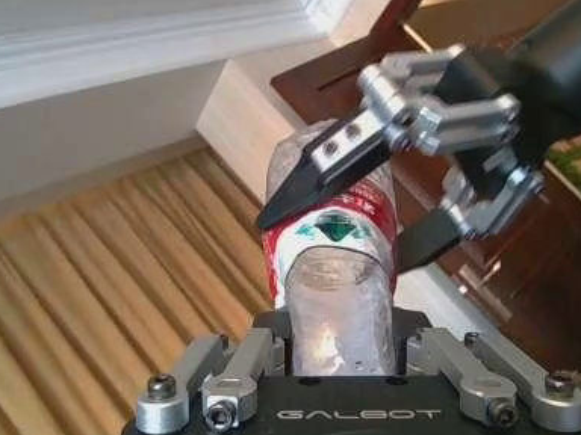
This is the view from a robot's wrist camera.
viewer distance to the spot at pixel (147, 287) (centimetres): 264.2
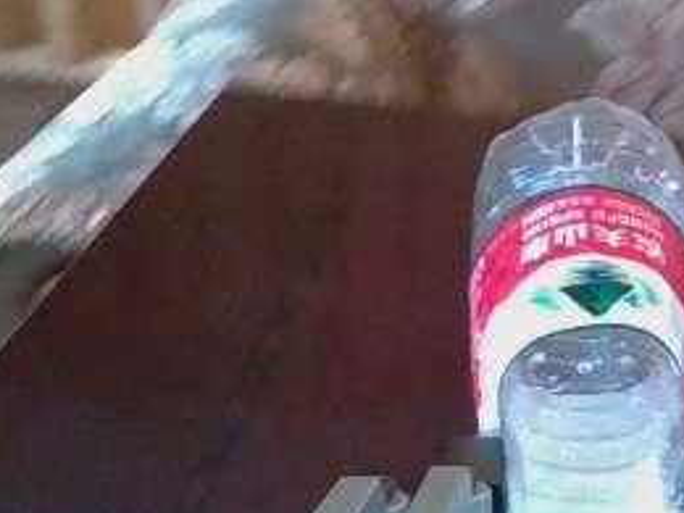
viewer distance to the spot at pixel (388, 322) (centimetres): 33.6
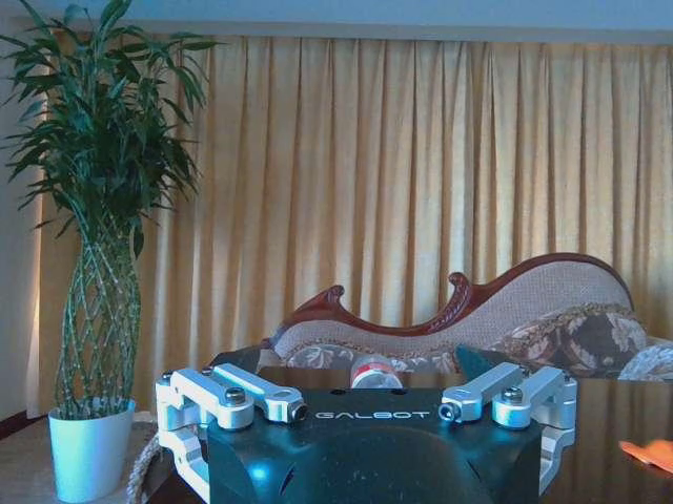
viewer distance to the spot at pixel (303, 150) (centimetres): 247.1
